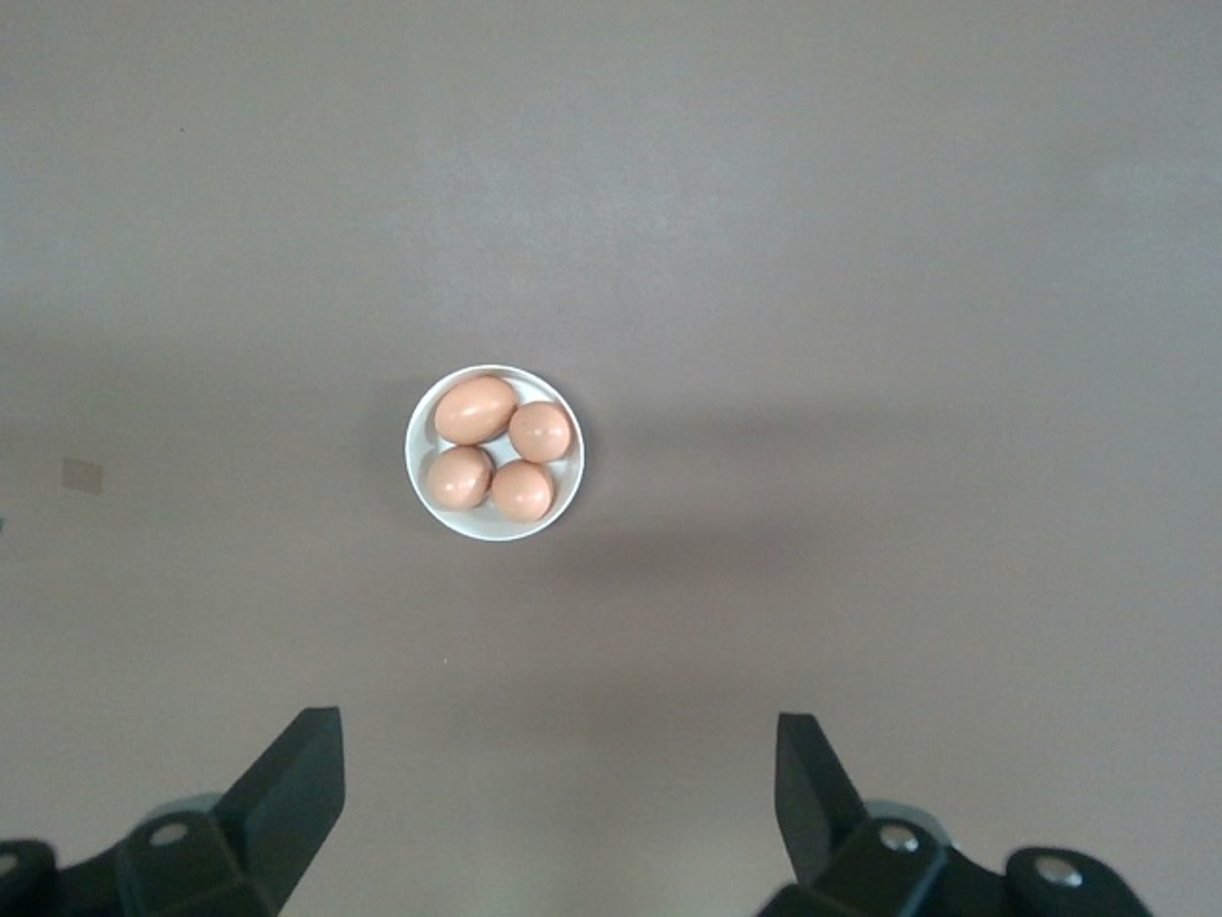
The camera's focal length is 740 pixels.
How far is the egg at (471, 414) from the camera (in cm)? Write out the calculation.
Real span ≈ 4.9 cm
Edges: (459, 441), (491, 376)
Span in the image = √((491 − 459)² + (441 − 376)²) = 72 px
Depth = focal length × real span ÷ span in the image = 740 × 4.9 ÷ 72 = 50.4 cm
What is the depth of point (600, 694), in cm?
57.1
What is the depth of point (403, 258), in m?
0.511
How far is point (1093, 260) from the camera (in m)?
0.502
